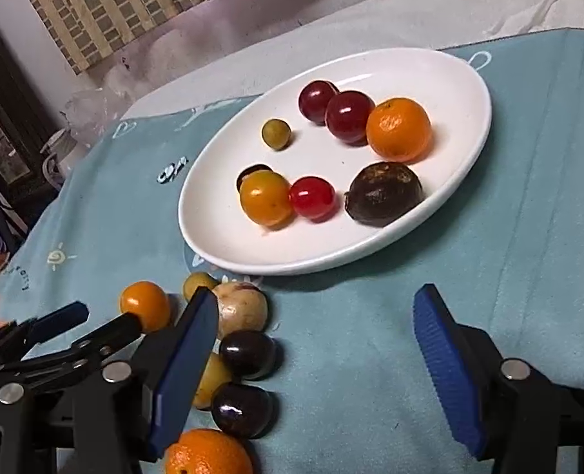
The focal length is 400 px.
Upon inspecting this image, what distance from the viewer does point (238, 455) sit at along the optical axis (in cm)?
16.6

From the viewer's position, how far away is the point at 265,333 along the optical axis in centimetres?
23.5

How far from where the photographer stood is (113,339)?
22.3 cm

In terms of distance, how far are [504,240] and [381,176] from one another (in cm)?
8.1

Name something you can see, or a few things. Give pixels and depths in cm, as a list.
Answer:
- orange tomato (146, 305): 24.9 cm
- mandarin (208, 469): 15.7 cm
- white oval plate (452, 82): 27.2 cm
- tan round fruit (243, 310): 22.9 cm

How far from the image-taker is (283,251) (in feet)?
0.88

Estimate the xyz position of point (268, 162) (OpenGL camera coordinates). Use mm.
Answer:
(-21, 67, -353)

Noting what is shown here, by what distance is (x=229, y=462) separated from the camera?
16.1 cm

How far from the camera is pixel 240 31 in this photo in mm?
1065

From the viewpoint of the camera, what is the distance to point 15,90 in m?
1.25

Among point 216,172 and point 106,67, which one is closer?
point 216,172

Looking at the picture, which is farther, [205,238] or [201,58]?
[201,58]

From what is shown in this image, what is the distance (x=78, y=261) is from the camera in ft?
1.37

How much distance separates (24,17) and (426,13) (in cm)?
152.6

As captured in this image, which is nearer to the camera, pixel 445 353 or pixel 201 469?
pixel 445 353

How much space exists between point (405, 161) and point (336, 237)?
7.2cm

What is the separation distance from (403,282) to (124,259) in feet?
0.90

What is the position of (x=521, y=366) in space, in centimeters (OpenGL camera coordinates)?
(5.0, -3.0, -7.4)
